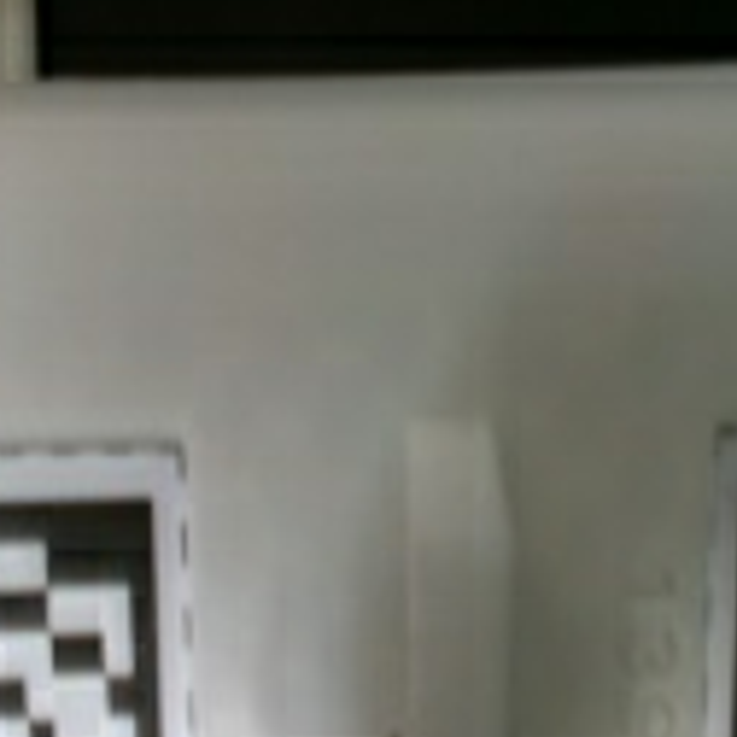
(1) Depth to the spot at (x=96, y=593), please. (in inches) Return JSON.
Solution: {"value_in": 3}
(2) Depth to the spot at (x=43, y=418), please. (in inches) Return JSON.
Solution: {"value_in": 3}
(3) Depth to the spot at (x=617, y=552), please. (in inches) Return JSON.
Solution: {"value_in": 3}
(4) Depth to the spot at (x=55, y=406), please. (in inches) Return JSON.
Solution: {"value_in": 3}
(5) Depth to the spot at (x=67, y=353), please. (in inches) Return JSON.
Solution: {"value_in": 3}
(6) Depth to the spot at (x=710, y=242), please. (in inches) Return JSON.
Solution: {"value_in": 3}
